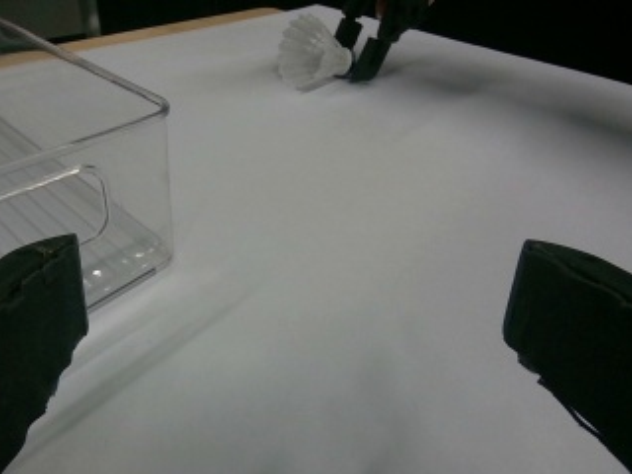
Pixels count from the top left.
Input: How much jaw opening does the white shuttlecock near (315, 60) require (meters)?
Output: Something like 0.057 m.
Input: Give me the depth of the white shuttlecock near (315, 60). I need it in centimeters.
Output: 39.8 cm from the camera.
